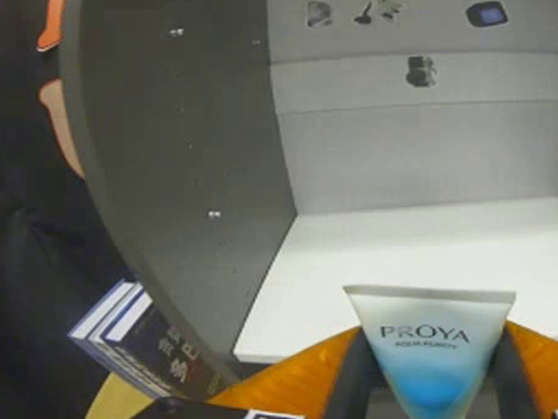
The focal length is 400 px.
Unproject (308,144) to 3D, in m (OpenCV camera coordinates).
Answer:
(0.035, -0.092, 0.502)

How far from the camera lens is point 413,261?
1.238 ft

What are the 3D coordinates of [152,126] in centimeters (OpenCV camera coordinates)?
(-8.6, -5.8, 24.9)

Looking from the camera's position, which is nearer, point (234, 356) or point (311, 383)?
point (311, 383)

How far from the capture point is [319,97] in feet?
1.547

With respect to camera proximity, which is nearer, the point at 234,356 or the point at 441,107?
the point at 234,356

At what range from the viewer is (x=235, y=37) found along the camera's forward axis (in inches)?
14.39

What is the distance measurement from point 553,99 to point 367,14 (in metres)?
0.261

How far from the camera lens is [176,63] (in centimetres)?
27.1

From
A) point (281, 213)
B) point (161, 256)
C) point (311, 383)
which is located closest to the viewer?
point (311, 383)

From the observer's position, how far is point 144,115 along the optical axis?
0.241m

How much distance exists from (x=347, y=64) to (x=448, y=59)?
0.121 metres

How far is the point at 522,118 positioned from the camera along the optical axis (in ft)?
1.357

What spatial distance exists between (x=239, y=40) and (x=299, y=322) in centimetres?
30.8

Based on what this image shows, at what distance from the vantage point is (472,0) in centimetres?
37.3

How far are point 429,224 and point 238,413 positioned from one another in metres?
0.409

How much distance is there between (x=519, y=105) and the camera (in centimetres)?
40.7

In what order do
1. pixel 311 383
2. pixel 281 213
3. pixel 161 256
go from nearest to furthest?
pixel 311 383, pixel 161 256, pixel 281 213

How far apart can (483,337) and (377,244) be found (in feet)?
1.027

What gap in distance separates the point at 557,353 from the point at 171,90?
0.279m

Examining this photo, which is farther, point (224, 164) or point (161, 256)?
point (224, 164)

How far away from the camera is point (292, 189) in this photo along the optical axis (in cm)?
53.4

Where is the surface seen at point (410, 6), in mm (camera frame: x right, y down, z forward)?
(134, -273, 398)
